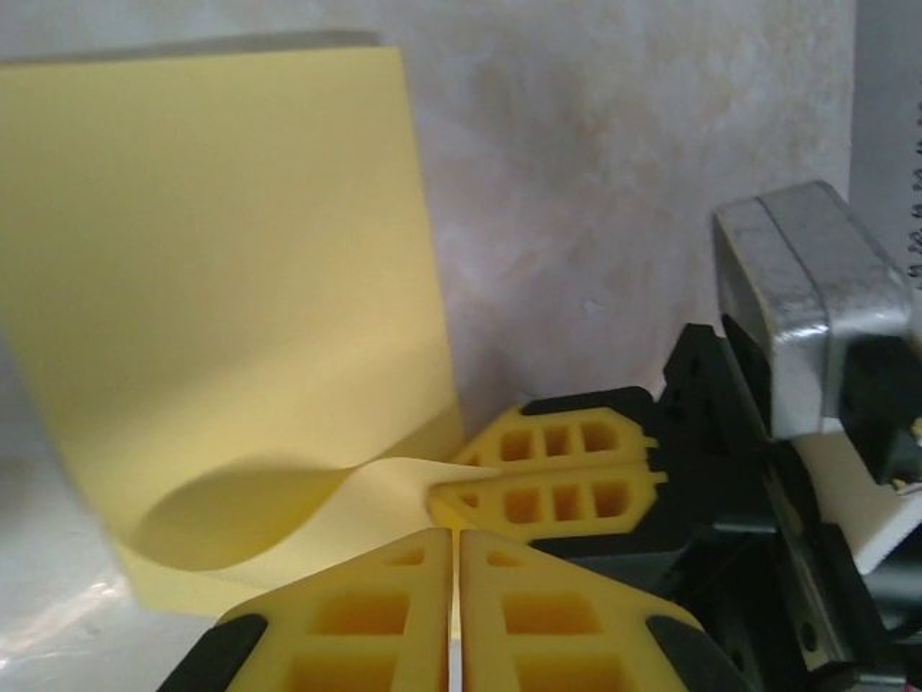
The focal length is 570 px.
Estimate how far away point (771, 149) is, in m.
0.36
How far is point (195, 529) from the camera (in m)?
0.12
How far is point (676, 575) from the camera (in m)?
0.15
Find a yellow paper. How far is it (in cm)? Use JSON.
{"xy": [219, 284], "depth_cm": 12.4}
